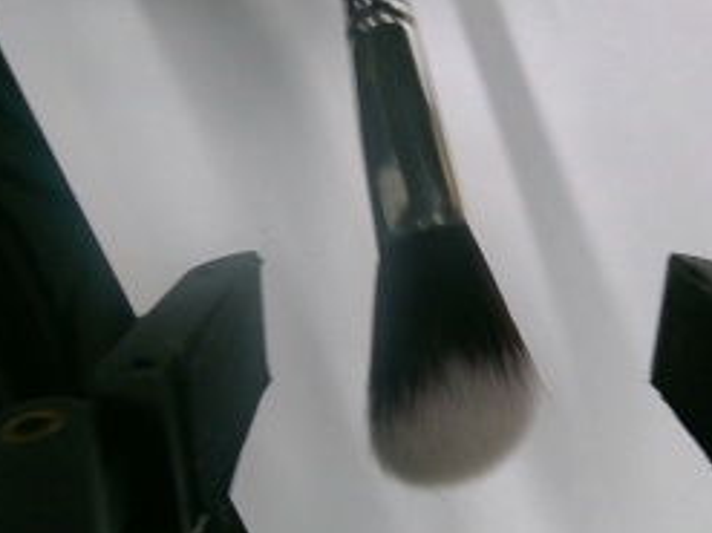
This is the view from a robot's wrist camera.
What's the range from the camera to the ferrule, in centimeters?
9.8 cm
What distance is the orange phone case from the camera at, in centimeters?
No orange phone case visible
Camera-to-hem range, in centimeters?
Can't see any hem
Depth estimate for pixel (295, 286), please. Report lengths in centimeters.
21.6 cm
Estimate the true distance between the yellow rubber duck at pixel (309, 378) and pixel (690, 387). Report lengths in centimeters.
Not found
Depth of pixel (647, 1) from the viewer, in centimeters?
18.8 cm
